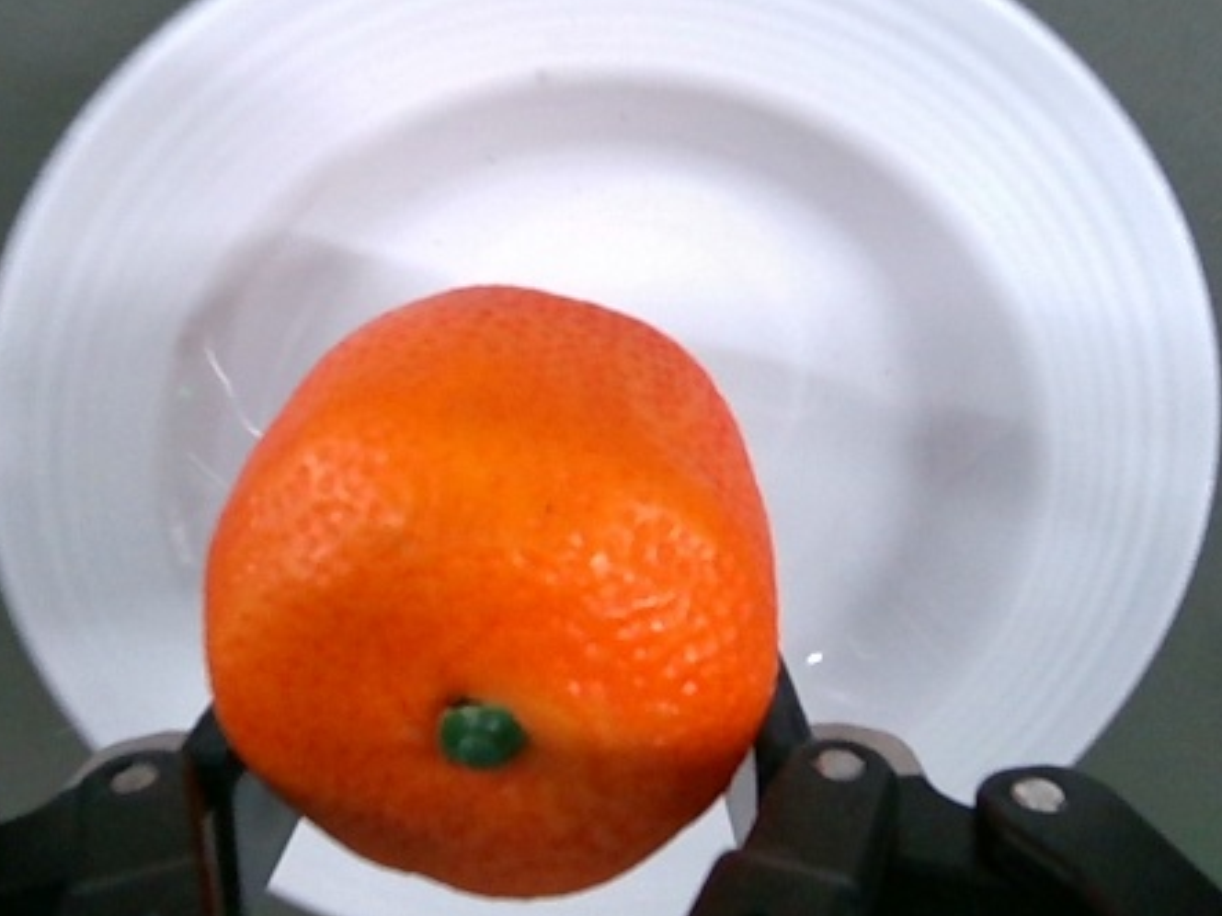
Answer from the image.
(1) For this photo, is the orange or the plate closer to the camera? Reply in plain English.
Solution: The orange is closest.
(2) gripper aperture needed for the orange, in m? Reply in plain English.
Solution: About 0.065 metres, judging by the image.
